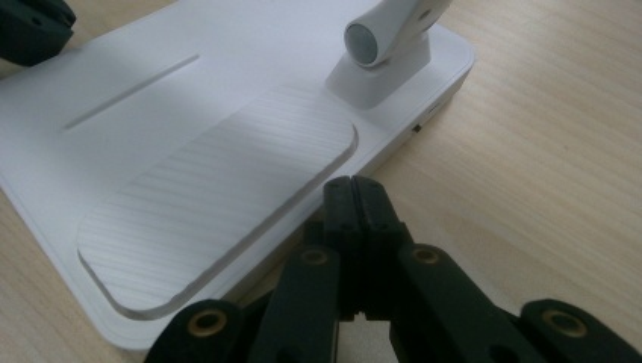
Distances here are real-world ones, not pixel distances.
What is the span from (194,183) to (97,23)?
0.402 feet

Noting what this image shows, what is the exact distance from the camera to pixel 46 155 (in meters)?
0.106

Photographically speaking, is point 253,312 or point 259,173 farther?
point 259,173

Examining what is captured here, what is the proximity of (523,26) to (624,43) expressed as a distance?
57mm

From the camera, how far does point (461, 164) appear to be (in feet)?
0.445

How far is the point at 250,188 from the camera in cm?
9.8

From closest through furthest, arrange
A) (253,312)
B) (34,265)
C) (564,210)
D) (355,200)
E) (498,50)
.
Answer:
(253,312), (355,200), (34,265), (564,210), (498,50)

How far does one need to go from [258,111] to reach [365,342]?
0.271 ft

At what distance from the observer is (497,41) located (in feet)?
0.579

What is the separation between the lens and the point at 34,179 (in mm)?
102

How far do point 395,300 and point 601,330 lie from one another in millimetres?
34

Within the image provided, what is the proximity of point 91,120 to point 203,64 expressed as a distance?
0.045m

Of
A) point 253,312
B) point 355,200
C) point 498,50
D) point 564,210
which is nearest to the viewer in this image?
point 253,312

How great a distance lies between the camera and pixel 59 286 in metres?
0.101

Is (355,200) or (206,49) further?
(206,49)

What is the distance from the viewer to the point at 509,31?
182 millimetres

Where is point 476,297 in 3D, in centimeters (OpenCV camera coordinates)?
(2.7, 2.0, 5.6)

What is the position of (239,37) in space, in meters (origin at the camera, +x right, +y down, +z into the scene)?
(-0.034, -0.062, 0.140)

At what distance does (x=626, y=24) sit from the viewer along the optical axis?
19.3 cm

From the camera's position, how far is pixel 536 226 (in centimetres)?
12.4

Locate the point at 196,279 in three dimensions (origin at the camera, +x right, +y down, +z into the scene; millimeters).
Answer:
(-32, 25, 84)

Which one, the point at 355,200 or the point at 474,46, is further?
the point at 474,46

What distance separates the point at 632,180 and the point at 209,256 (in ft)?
0.556
